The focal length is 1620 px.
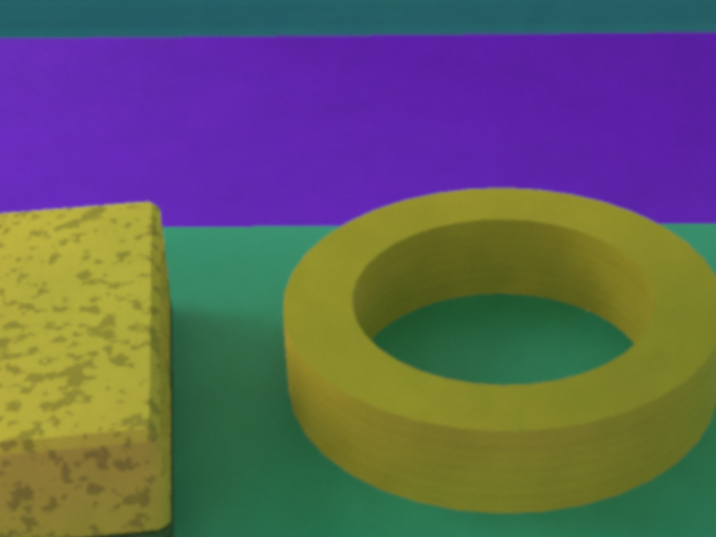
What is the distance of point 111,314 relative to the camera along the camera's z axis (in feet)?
1.270

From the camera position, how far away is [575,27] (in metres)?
0.261

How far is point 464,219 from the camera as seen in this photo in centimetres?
43.9

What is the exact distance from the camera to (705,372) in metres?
0.381

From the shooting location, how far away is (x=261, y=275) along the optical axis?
0.464 m

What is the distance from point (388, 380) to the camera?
0.378 metres

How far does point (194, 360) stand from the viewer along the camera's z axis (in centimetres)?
43.0

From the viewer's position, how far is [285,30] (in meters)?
0.264
